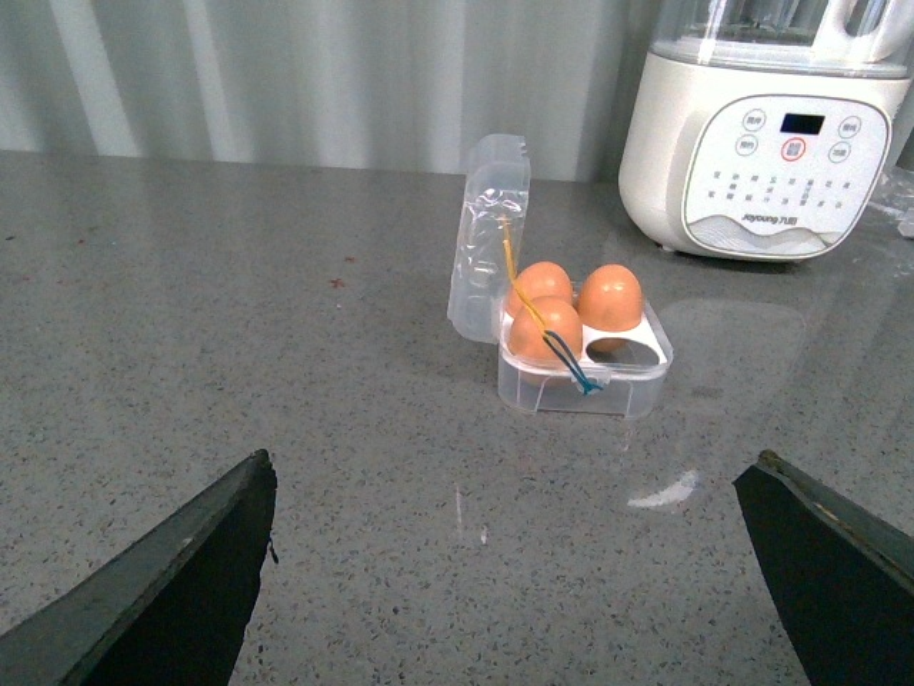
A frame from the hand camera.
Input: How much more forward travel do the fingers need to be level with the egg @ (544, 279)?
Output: approximately 24.5 cm
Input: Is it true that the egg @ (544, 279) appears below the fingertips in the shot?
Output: no
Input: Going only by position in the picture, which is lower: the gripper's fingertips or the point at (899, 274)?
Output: the gripper's fingertips
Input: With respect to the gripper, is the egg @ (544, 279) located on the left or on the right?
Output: right
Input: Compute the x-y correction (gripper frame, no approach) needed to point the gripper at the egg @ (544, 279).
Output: right by 4.5 cm, then down by 6.6 cm
